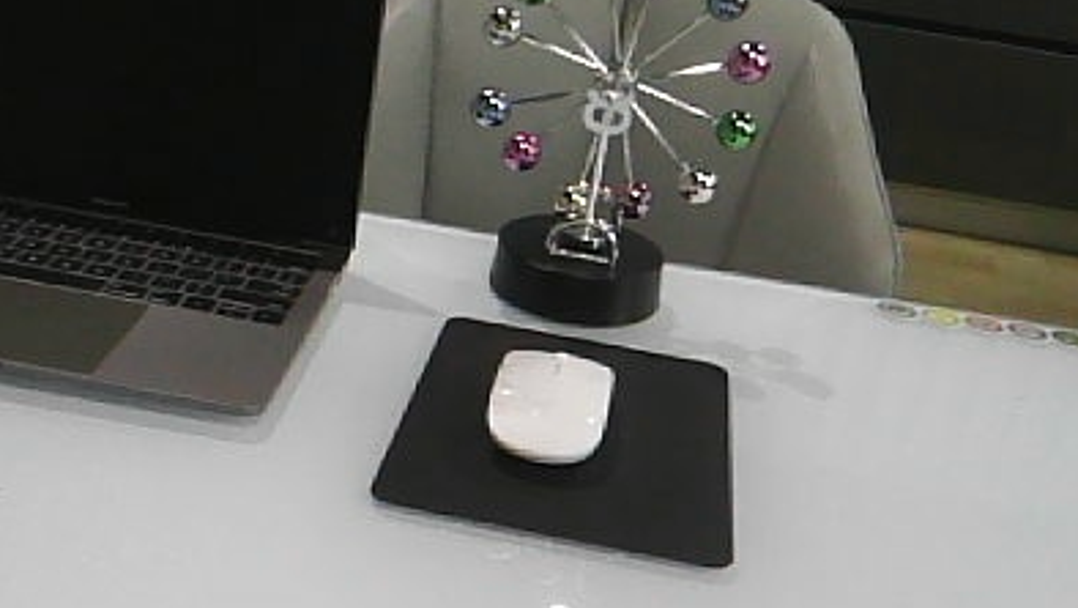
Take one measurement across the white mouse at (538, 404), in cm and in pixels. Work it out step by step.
Actual size ≈ 5.5 cm
Opposite edges: (491, 396), (605, 417)
Size in the image = √((605 - 491)² + (417 - 396)²) = 116 px
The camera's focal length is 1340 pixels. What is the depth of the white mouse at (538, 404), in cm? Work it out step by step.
Depth = focal length · actual size / size in the image = 1340 · 5.5 / 116 = 63.5 cm
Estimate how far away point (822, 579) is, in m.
0.594
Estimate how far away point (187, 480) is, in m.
0.594
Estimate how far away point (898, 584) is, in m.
0.598
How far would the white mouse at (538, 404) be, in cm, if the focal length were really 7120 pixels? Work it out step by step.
Depth = focal length · actual size / size in the image = 7120 · 5.5 / 116 = 337.6 cm
